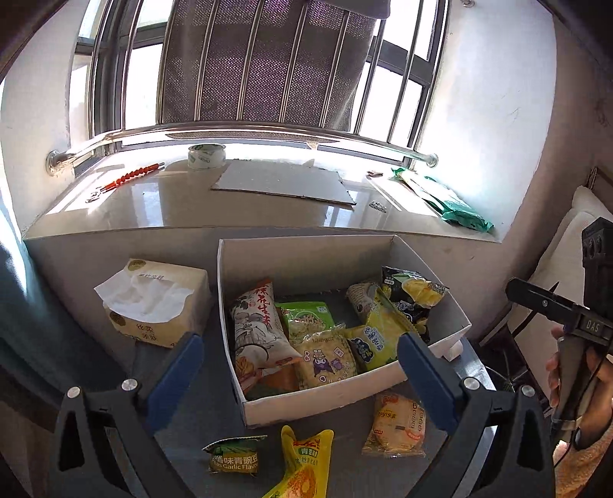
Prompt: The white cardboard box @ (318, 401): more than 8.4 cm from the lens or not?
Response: Yes.

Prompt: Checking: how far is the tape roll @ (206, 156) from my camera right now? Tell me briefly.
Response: Somewhere near 47.3 cm.

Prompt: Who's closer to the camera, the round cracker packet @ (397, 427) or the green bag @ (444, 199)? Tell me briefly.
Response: It's the round cracker packet.

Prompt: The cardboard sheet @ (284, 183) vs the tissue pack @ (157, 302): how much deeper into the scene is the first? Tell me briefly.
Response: 22.9 cm behind.

